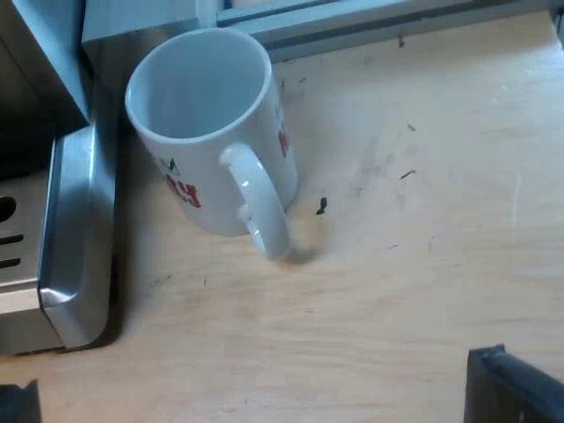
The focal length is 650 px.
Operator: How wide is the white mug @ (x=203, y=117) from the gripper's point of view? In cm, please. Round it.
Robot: 8 centimeters
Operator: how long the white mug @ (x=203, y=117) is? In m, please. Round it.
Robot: 0.13 meters
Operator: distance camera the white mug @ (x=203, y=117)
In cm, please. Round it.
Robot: 41 centimeters
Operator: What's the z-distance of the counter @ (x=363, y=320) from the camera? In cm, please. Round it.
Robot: 36 centimeters
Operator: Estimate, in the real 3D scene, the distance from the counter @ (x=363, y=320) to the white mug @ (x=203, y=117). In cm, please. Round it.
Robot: 16 centimeters
